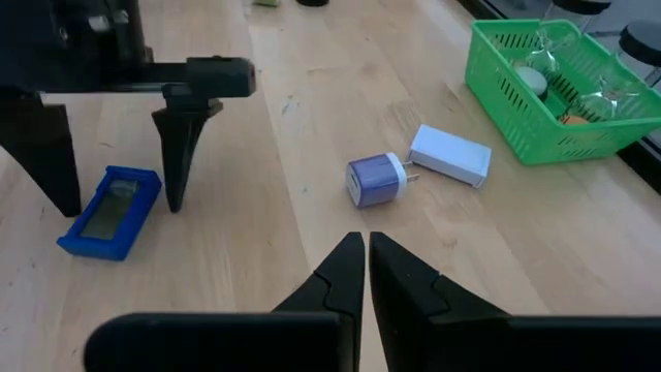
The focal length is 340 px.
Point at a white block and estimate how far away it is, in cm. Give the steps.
Pixel: (455, 156)
Endpoints: (413, 140), (488, 169)
Span in pixels = sqrt((488 - 413)^2 + (169 - 140)^2) = 80 px
Physical span ≈ 6.2 cm
Distance from the camera = focal length * physical span / span in pixels = 340 * 6.2 / 80 = 26.4 cm
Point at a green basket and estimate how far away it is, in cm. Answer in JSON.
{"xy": [544, 141], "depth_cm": 25.5}
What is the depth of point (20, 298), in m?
0.19
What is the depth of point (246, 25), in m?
0.39
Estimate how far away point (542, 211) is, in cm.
25.9
